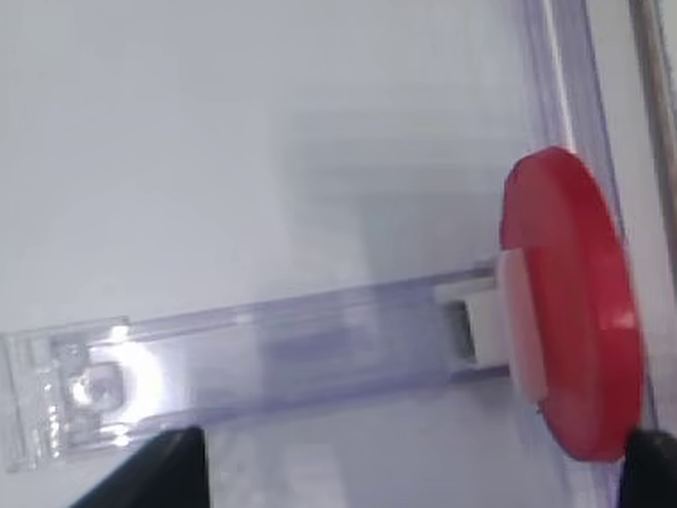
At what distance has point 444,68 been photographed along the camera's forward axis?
0.877 ft

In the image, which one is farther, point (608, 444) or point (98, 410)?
point (98, 410)

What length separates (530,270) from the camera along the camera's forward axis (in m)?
0.219

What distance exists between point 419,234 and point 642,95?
82 millimetres

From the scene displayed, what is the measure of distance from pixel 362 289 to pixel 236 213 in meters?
0.044

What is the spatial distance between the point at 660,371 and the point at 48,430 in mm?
183

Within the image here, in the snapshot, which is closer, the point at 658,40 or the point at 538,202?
the point at 538,202

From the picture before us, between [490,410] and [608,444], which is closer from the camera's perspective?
[608,444]

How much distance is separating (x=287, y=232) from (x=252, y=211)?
0.040 ft

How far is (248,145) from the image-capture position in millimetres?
263

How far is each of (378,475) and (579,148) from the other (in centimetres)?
11.7

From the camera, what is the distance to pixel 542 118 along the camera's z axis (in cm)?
26.8

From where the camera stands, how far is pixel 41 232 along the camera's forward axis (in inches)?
10.15

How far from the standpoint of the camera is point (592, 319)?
0.189 m

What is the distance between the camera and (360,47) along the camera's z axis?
0.266 m

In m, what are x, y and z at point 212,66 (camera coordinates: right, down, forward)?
(-0.037, -0.055, 0.263)

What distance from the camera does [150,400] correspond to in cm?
25.8

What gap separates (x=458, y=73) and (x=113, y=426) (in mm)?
146

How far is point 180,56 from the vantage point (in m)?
0.263

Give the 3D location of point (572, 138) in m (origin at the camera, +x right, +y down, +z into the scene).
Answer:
(0.073, -0.036, 0.266)

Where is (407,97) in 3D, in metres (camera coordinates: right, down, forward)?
(0.021, -0.048, 0.266)
